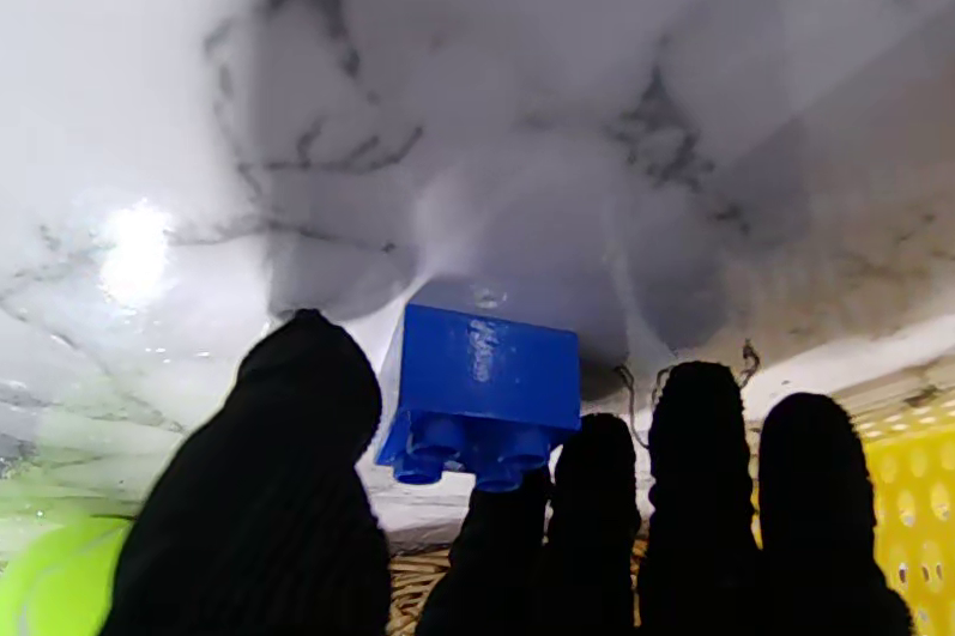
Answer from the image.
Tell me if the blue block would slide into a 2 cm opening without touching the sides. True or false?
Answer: false
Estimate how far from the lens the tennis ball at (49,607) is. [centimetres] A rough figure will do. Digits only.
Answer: 21
